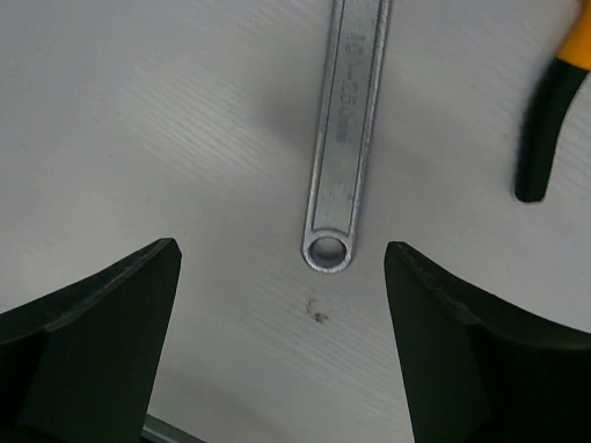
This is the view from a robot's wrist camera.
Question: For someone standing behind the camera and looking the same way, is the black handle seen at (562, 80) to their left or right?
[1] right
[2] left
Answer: [1]

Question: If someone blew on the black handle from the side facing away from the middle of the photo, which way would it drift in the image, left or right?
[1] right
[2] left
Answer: [2]

